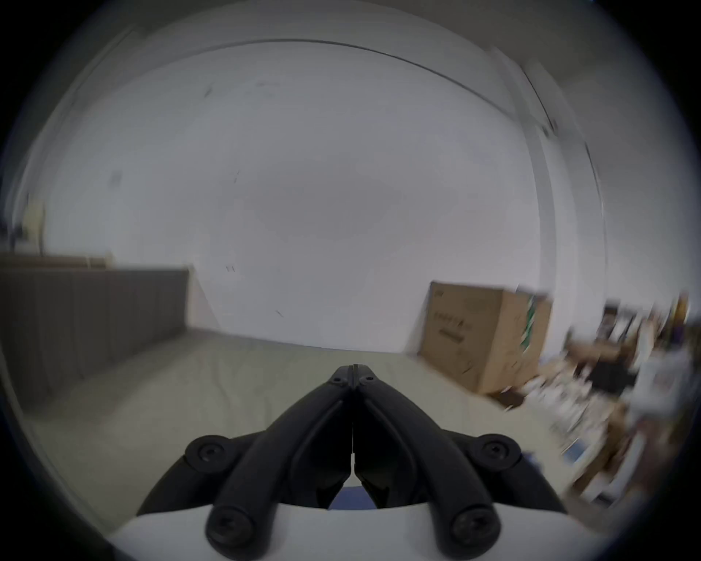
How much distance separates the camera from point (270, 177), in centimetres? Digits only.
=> 109.9
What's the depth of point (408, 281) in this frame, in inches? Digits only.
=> 51.0
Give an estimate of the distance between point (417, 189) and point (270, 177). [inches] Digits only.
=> 37.4
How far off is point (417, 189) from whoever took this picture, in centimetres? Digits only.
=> 127.5
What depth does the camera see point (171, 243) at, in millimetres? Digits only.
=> 983
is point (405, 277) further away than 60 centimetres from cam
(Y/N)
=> Y
